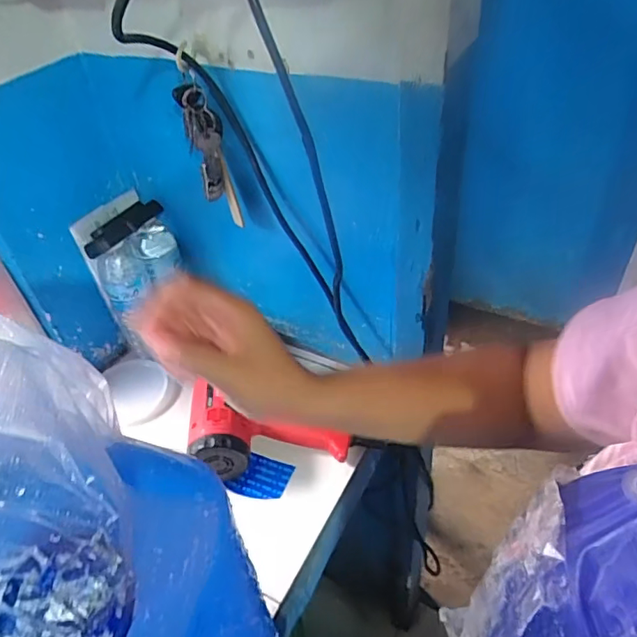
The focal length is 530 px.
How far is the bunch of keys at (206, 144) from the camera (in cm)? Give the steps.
Edge pixels: (192, 82), (242, 228)
Physical span ≈ 17.0 cm
Span in pixels = sqrt((242 - 192)^2 + (228 - 82)^2) = 154 px
Depth = focal length * physical span / span in pixels = 530 * 17.0 / 154 = 58.5 cm
